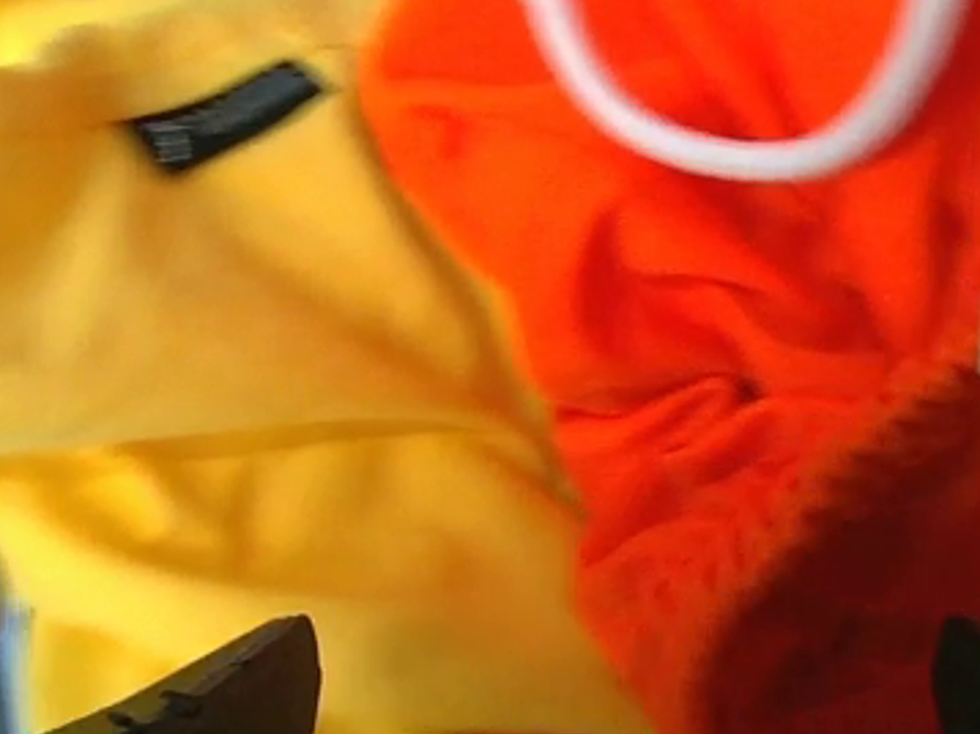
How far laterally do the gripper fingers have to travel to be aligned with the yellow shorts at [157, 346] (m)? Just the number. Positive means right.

-0.075

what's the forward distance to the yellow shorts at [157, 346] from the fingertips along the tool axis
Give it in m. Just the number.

0.048

